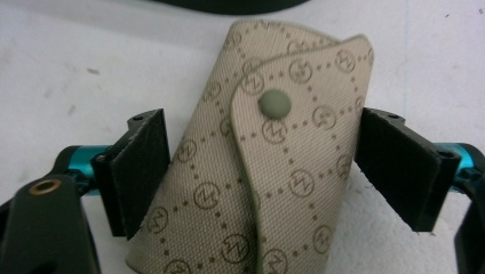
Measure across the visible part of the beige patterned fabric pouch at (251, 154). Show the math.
Physical size: about 5.4 cm
Endpoints: (183, 138), (345, 177)
Apparent size = sqrt((345 - 183)^2 + (177 - 138)^2) = 167 px
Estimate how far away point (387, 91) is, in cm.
11.9
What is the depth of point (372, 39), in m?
0.129
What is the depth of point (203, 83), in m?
0.116
